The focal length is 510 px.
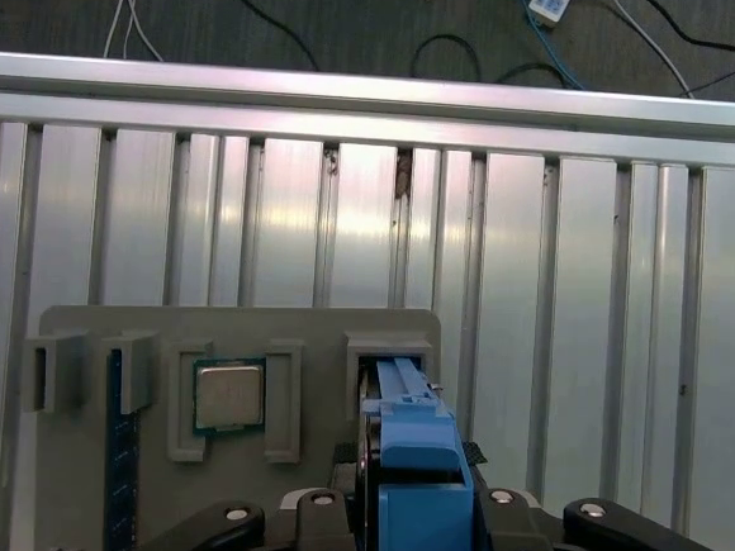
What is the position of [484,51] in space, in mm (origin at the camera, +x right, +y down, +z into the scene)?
(265, -507, 1124)

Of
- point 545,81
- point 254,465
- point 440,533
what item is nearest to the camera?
point 440,533

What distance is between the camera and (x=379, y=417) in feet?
0.470

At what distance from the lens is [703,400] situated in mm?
268

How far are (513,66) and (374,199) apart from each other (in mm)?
1012

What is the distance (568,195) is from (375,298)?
0.118m

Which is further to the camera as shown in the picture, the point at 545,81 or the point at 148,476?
the point at 545,81

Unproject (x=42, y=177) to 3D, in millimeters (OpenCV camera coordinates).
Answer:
(-175, -53, 269)

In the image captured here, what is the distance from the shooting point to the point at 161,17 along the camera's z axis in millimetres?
1126

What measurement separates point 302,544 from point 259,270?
190 mm

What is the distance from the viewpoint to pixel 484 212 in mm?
269

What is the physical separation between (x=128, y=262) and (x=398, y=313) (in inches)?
5.76

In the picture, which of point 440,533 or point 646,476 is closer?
point 440,533

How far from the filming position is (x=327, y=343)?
0.257m

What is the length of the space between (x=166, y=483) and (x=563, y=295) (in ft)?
0.749

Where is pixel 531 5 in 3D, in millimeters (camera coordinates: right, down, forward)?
(368, -605, 1108)

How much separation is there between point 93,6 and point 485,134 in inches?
48.11

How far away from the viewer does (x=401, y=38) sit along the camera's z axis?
112.3 centimetres

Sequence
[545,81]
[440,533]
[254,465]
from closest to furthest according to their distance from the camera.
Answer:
[440,533] → [254,465] → [545,81]

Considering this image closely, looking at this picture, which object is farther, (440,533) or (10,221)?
(10,221)

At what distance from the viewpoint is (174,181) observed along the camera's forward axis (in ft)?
0.898

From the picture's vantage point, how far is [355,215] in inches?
10.61

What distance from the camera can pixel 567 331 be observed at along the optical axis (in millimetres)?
269
